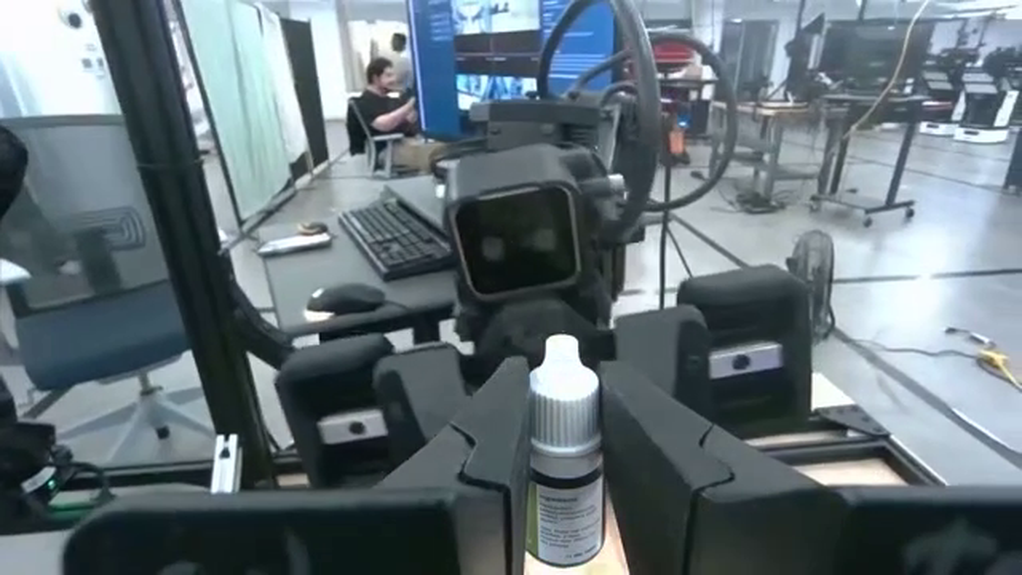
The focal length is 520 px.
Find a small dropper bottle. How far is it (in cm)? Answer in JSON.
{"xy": [566, 486], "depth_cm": 10.1}
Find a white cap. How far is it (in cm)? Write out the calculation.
Location: (562, 380)
Edges: (562, 334), (566, 455)
Span in the image = √((566 − 562)² + (455 − 334)²) = 121 px
Actual span ≈ 2.4 cm
Distance from the camera = focal length × actual span ÷ span in the image = 520 × 2.4 ÷ 121 = 10.3 cm
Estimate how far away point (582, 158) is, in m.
0.193
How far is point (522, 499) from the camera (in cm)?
8.0
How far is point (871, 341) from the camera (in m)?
2.604
